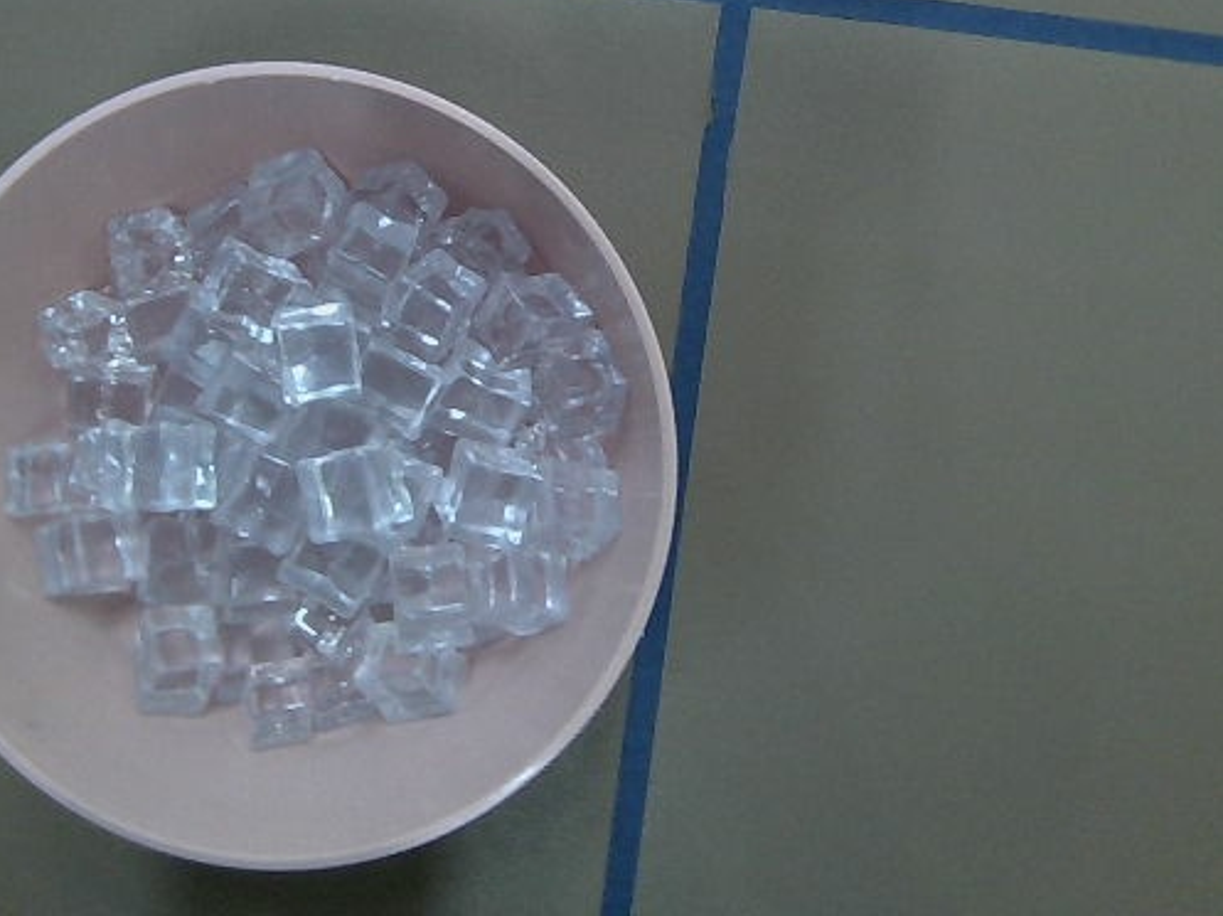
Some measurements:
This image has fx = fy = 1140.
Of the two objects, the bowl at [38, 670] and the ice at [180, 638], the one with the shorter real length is the ice.
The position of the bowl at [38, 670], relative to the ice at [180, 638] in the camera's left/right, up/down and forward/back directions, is 0.033 m left, 0.003 m down and 0.020 m back.
